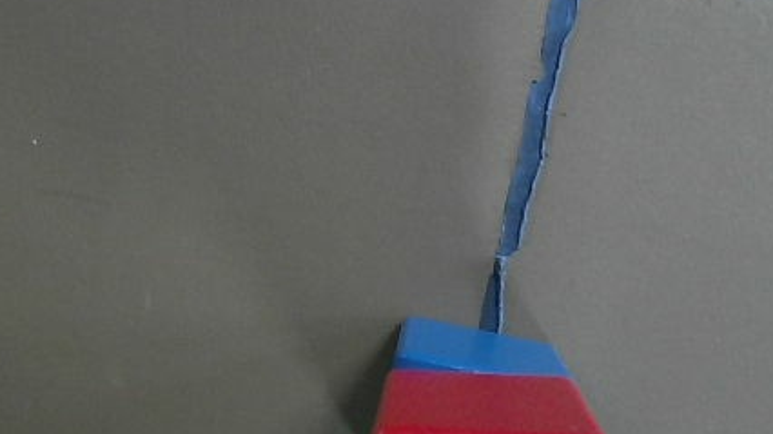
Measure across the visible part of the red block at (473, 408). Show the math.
Real size ≈ 5.0 cm
Edge pixels: (380, 408), (588, 408)
Size in pixels = 588 - 380 = 208 px
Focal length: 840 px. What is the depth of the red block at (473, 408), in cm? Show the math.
Depth = focal length · real size / size in pixels = 840 · 5.0 / 208 = 20.2 cm
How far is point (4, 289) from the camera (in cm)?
27.0
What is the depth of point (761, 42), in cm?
27.1
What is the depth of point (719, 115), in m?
0.272
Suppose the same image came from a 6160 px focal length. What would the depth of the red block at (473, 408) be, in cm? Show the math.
Depth = focal length · real size / size in pixels = 6160 · 5.0 / 208 = 148.1 cm
